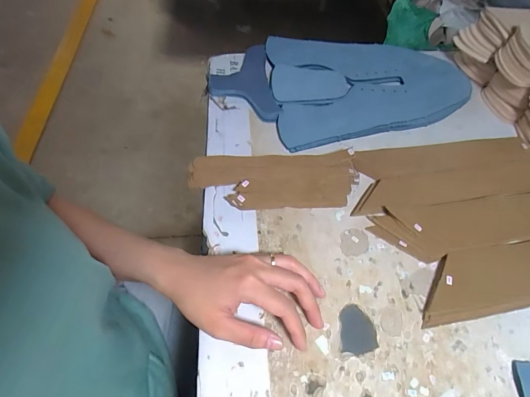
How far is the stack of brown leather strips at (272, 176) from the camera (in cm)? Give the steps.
Edges: (189, 183), (356, 175)
Physical span ≈ 19.6 cm
Span in pixels = sqrt((356 - 189)^2 + (183 - 175)^2) = 167 px
Focal length ≈ 340 px
Distance = focal length * physical span / span in pixels = 340 * 19.6 / 167 = 39.9 cm
